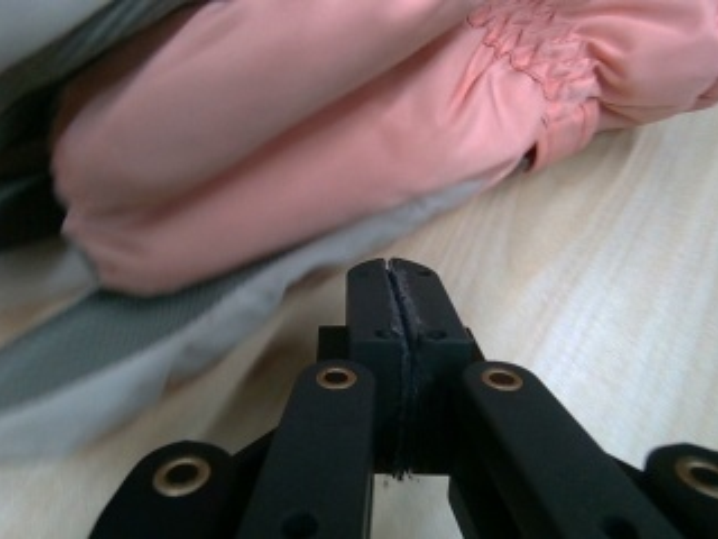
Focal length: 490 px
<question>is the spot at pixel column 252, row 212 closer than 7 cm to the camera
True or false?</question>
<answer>False.</answer>
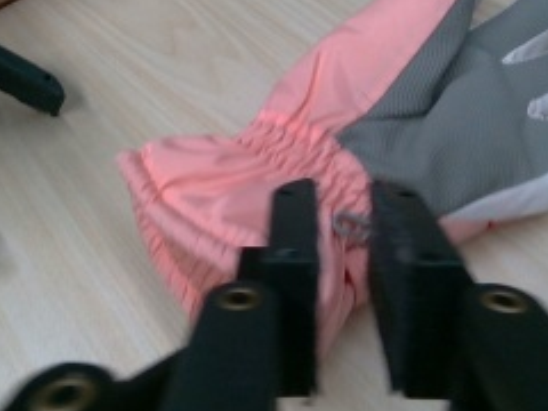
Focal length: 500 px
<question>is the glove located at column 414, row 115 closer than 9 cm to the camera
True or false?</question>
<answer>False.</answer>
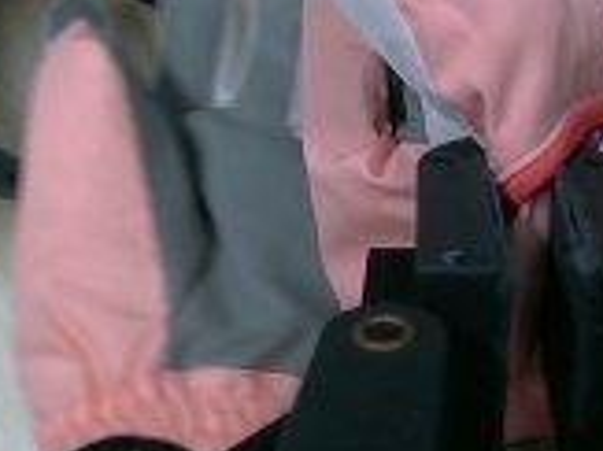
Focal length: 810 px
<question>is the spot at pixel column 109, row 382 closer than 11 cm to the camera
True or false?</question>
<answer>False.</answer>
